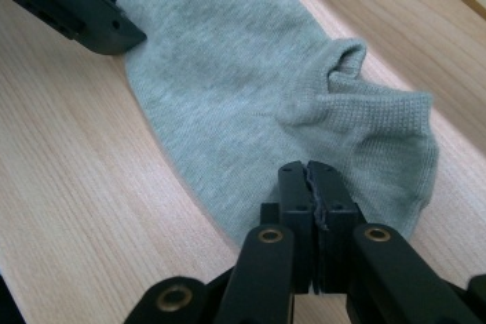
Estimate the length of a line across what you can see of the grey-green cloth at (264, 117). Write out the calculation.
Physical size ≈ 10.6 cm
Endpoints: (151, 123), (428, 109)
Apparent size = √((428 - 151)² + (123 - 109)²) = 277 px
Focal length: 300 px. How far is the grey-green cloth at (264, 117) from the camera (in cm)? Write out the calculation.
Depth = focal length · physical size / apparent size = 300 · 10.6 / 277 = 11.5 cm
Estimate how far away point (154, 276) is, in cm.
11.4
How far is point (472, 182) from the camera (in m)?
0.112
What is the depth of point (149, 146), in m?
0.125
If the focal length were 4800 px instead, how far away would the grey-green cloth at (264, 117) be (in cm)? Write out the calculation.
Depth = focal length · physical size / apparent size = 4800 · 10.6 / 277 = 183.7 cm
